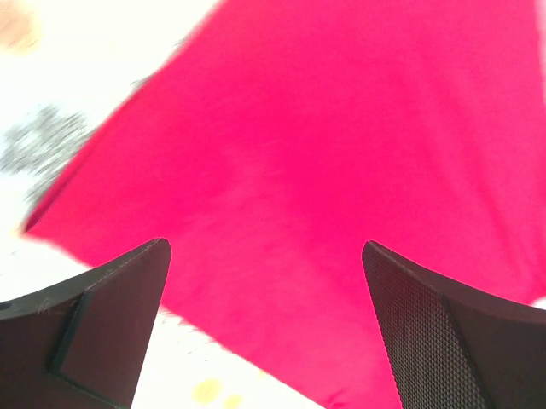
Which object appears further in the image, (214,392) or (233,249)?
(214,392)

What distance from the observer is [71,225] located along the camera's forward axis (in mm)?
218

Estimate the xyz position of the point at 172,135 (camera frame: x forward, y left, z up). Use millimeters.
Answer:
(223, 62, 49)

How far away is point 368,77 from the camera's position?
0.889ft

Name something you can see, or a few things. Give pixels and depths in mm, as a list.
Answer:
- red cloth (324, 170): 288 mm

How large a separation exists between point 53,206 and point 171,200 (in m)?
0.073

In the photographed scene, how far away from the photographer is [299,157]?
27.2 centimetres

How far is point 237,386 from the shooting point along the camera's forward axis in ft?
1.136

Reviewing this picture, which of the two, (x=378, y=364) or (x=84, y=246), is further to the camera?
(x=378, y=364)

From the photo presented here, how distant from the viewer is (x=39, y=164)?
0.198 metres

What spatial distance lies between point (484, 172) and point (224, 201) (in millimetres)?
311

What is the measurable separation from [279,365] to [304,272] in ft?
0.389

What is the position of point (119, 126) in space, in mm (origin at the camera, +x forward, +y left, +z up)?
(208, 92, 51)

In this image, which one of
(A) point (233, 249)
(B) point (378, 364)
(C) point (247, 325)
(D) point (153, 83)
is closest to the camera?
(D) point (153, 83)

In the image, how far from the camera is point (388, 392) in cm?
48.8

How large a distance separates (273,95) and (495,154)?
0.290 m

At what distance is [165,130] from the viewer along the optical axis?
0.724 ft

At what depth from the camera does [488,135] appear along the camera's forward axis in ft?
1.184
